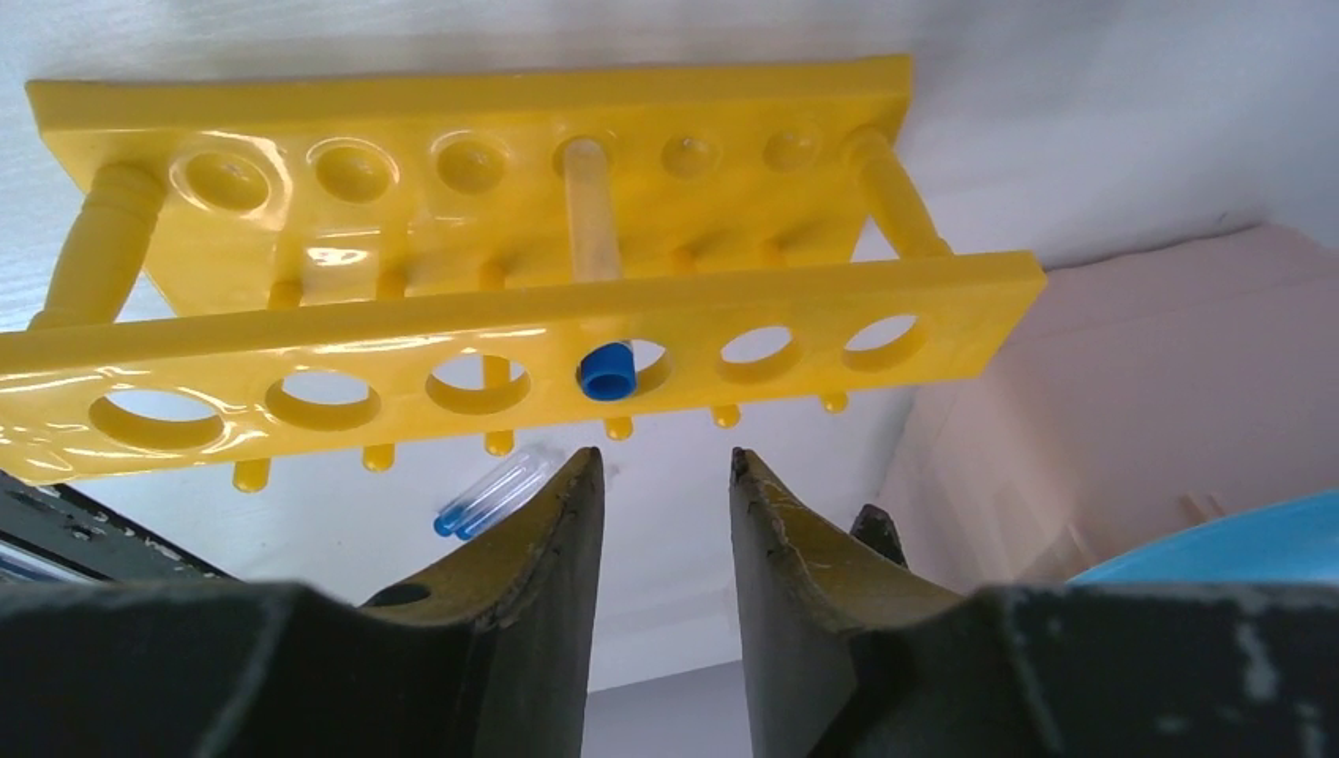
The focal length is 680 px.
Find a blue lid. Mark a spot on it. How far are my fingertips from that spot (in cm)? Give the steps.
Where the fingertips would meet: pixel (665, 462), depth ≈ 14.9 cm
Blue lid: pixel (607, 375), depth ≈ 15.9 cm
Ahead = object depth − fingertip depth = 15.9 − 14.9 = 1.0 cm
Right of the fingertips ≈ -1.4 cm
Down from the fingertips ≈ -1.9 cm
Straight-line distance = √(ahead² + right² + down²) = √(1.0² + (-1.4)² + (-1.9)²) = 2.6 cm
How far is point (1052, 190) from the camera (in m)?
0.267
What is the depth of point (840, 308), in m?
0.153
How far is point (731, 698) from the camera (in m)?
0.841
